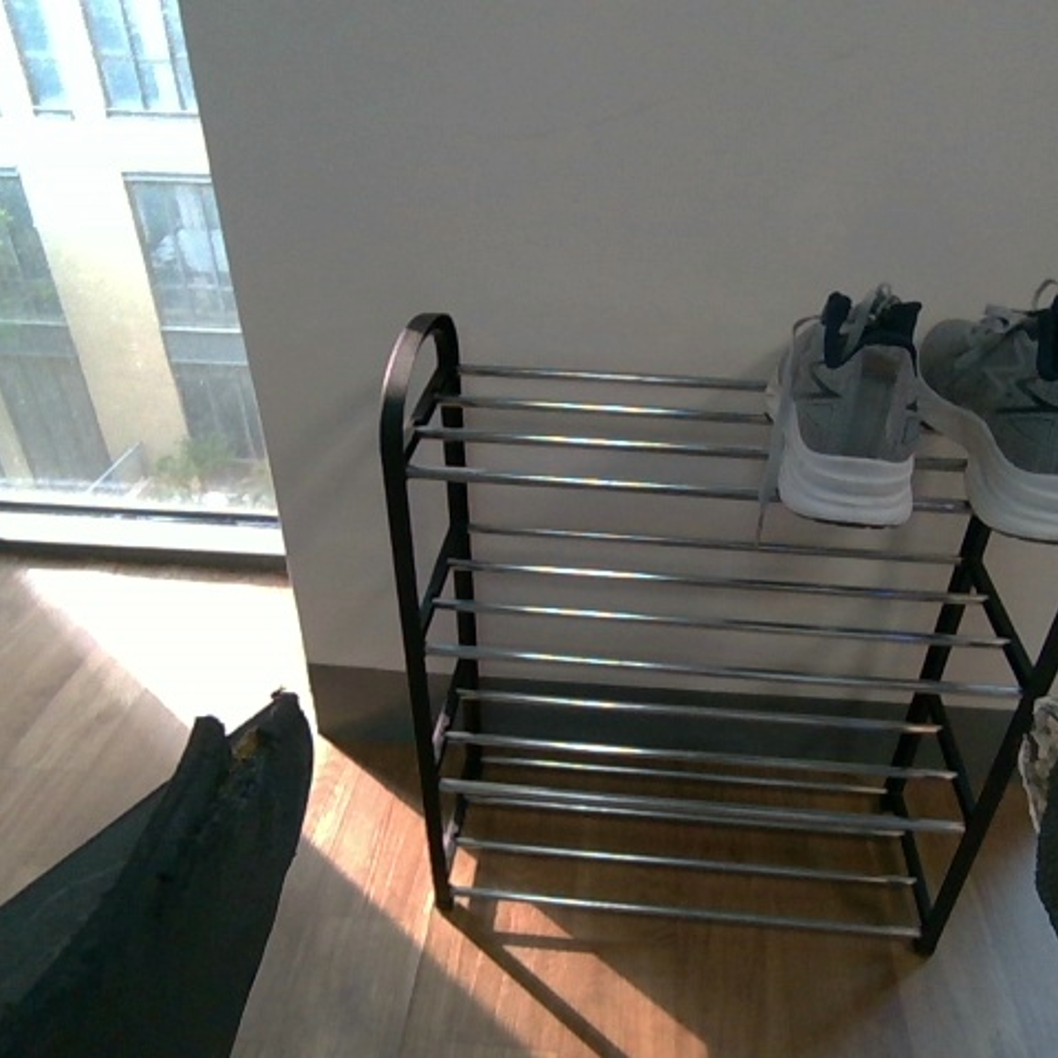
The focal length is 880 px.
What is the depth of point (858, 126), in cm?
61.4
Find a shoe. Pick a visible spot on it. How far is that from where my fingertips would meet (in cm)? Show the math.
Where the fingertips would meet: at (657, 725), depth ≈ 10.2 cm
Shoe: at (1026, 386), depth ≈ 50.0 cm
Forward = object depth − fingertip depth = 50.0 − 10.2 = 39.8 cm
Right of the fingertips ≈ 24.7 cm
Down from the fingertips ≈ -10.9 cm
Total distance = √(forward² + right² + down²) = √(39.8² + 24.7² + (-10.9)²) = 48.1 cm
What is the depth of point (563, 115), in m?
0.630
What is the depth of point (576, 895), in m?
0.849
